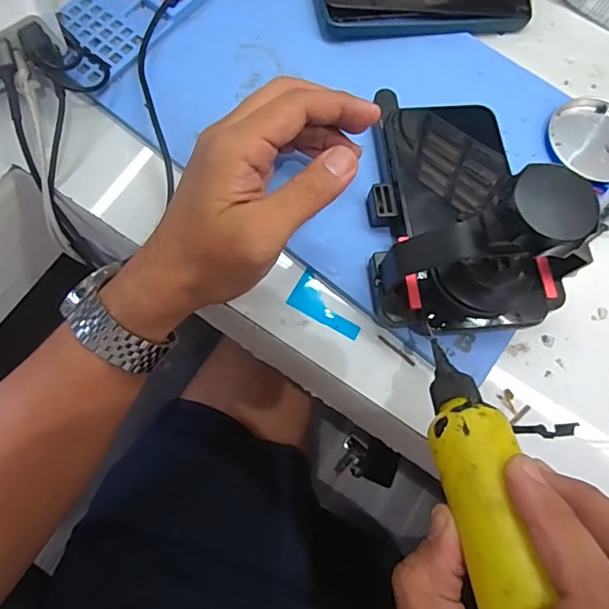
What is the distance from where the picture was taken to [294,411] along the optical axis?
498 mm

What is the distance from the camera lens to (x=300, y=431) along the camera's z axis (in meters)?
0.499

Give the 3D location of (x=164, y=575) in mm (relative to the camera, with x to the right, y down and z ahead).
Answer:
(-114, 217, 402)

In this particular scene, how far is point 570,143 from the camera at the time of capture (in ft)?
1.114

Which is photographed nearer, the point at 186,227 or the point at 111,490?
the point at 186,227

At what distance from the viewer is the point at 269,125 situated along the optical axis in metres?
0.240

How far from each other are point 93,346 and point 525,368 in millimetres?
252

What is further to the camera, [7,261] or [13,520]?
[7,261]

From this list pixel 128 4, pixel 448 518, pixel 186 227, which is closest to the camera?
pixel 448 518

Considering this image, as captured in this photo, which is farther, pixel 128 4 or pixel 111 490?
pixel 111 490

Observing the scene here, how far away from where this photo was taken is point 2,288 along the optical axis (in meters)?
0.374

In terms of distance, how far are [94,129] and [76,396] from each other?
0.183m

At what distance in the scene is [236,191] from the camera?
0.233 m

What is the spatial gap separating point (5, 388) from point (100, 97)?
19.9 centimetres

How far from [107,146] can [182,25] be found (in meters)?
0.107

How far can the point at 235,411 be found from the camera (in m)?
0.466

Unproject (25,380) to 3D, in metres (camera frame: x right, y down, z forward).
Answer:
(-0.157, 0.042, 0.270)

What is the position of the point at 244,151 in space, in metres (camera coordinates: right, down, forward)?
(-0.030, -0.075, 0.234)

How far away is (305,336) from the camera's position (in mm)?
301

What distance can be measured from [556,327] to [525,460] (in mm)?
150

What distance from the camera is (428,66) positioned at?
0.352 meters

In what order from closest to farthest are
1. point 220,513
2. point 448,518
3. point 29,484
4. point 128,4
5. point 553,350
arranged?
1. point 448,518
2. point 29,484
3. point 553,350
4. point 128,4
5. point 220,513

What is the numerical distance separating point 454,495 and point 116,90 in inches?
12.54
